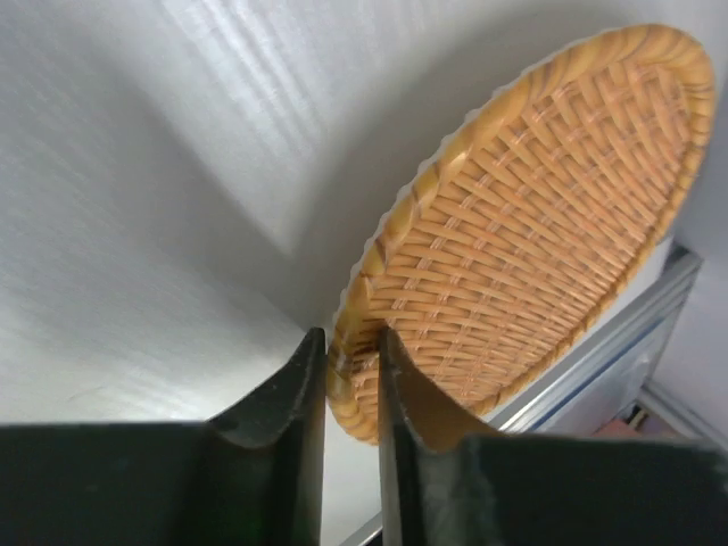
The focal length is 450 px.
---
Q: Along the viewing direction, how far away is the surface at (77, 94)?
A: 7.8 centimetres
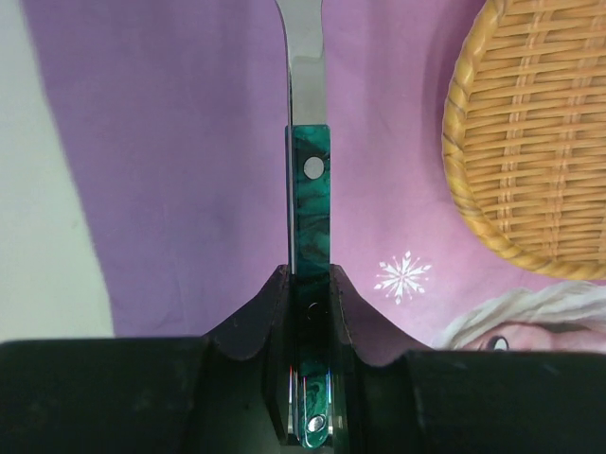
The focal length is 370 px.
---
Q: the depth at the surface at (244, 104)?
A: 17.2 centimetres
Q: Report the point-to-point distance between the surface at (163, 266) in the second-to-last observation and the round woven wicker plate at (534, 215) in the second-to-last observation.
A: 12.1 centimetres
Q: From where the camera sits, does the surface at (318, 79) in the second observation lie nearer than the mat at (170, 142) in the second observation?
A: Yes
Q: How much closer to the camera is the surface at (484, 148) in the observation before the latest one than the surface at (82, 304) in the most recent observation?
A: 11.4 centimetres
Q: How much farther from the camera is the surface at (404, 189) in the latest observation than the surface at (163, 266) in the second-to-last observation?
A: 8.5 centimetres
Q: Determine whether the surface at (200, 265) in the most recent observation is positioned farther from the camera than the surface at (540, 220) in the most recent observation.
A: Yes
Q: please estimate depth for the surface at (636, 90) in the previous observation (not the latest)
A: 14.2 centimetres
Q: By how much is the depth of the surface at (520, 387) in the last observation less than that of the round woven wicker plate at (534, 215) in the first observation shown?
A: 12.6 centimetres
